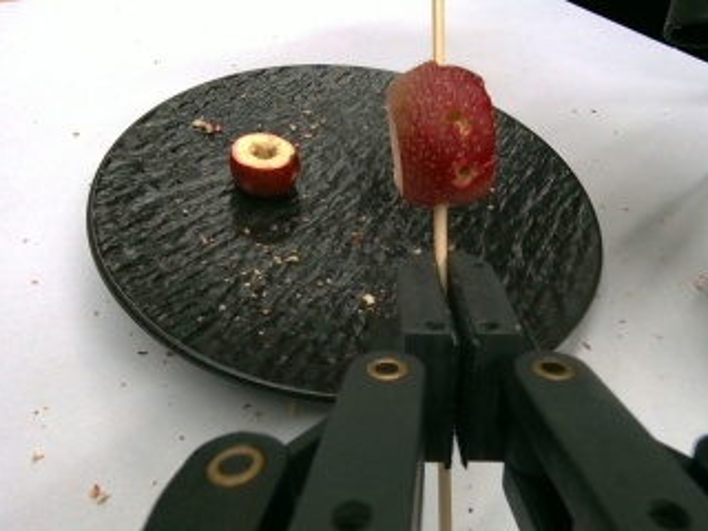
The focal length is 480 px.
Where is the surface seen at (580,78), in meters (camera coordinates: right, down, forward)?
(0.174, -0.143, 0.354)

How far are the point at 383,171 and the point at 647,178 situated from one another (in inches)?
6.40

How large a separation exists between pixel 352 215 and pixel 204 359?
0.10 metres

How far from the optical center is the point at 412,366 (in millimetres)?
72

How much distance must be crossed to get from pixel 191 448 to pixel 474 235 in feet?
0.45

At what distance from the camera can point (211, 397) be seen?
0.16 metres

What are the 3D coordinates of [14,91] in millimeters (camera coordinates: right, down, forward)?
(-181, -93, 270)

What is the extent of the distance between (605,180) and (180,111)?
230 mm

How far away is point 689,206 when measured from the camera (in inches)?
10.05

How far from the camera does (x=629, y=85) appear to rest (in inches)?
14.03

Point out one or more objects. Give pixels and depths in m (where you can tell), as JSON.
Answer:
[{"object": "black plate", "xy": [198, 288], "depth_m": 0.168}, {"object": "thin wooden skewer", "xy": [436, 237]}]

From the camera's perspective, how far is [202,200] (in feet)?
0.67

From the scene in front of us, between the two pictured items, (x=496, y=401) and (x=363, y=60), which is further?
(x=363, y=60)

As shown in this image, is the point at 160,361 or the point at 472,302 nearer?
the point at 472,302

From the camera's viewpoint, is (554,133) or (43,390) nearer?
(43,390)

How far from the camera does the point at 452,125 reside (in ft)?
0.25

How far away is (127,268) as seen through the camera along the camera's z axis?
166 millimetres

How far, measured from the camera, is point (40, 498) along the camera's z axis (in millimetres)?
136
